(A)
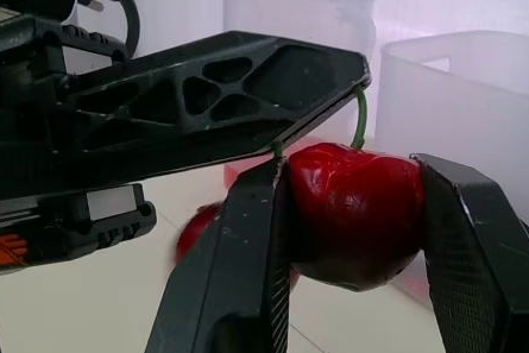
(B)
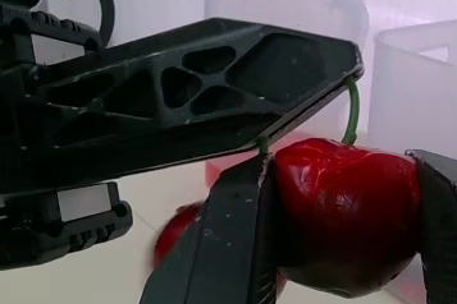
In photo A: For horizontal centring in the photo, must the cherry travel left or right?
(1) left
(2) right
(1)
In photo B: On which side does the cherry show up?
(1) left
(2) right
(2)
